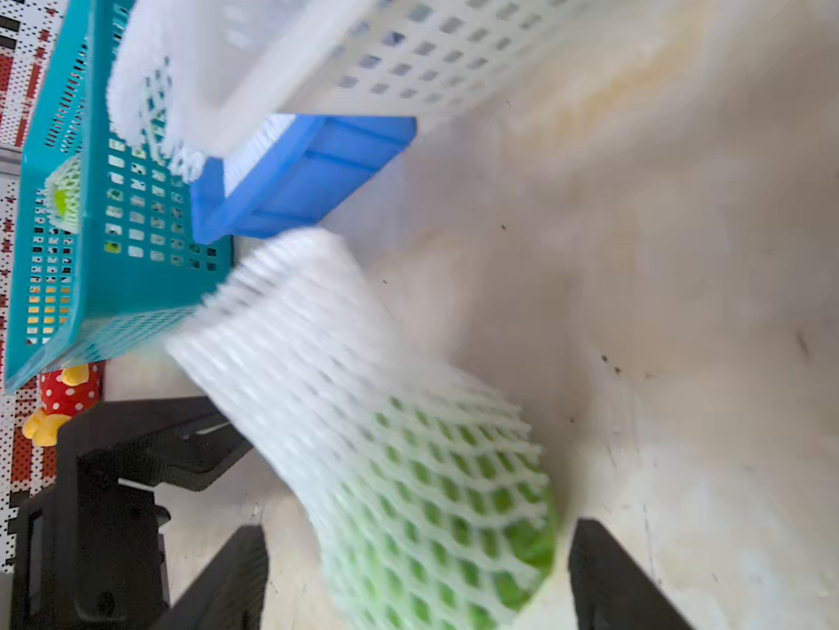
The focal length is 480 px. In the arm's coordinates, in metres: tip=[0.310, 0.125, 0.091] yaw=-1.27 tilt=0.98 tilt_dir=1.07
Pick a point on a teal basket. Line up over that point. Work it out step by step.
Teal basket: pixel (103, 285)
Where the gripper would land: (611, 489)
Offset right in the picture ≈ -0.259 m
Offset up in the picture ≈ 0.080 m
Picture right, in the arm's axes = (cos(yaw), sin(yaw)) = (cos(-1.27), sin(-1.27)) = (0.296, -0.955)
Picture up, in the arm's axes = (-sin(yaw), cos(yaw)) = (0.955, 0.296)
Move = offset right × picture right + offset up × picture up = -0.259 × (0.296, -0.955) + 0.080 × (0.955, 0.296) = (0.000, 0.271) m
New position = tip + move = (0.310, 0.125) + (0.000, 0.271) = (0.310, 0.396) m
Length of the move = √(0.000² + 0.271²) = 0.271 m
Lined up already (within 0.02 m)? 0.271 ≥ 0.02, so no
